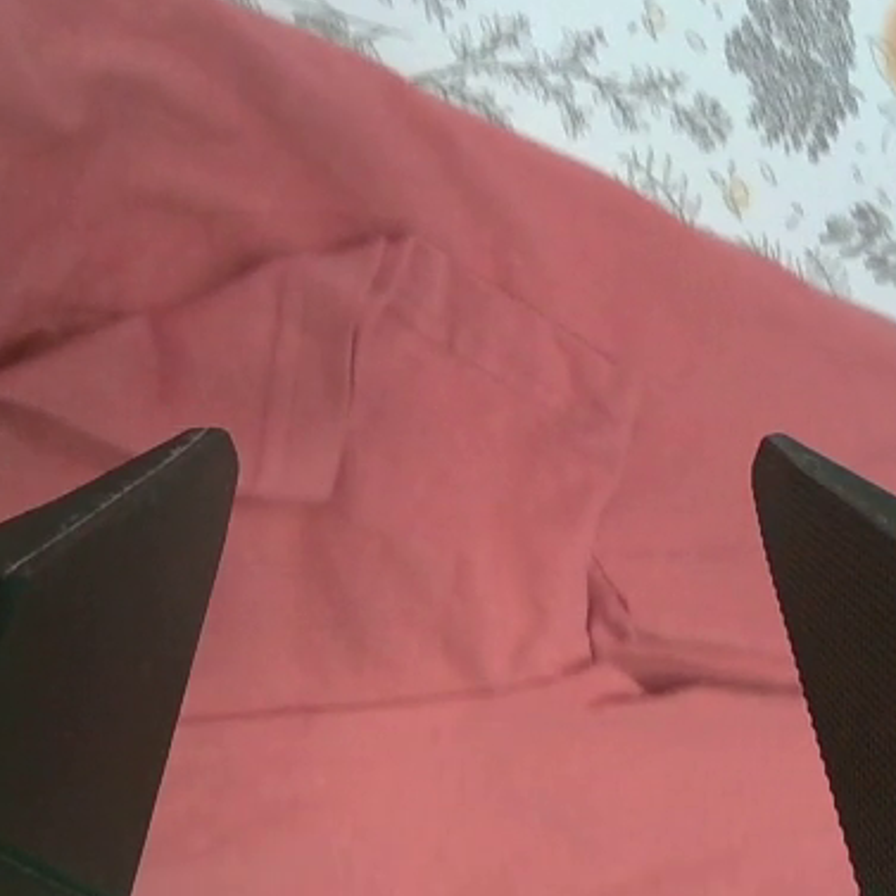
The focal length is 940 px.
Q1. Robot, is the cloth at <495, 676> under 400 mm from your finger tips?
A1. Yes

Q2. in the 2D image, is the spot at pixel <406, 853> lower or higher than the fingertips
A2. Lower

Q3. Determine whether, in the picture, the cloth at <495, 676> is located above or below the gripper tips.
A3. Below

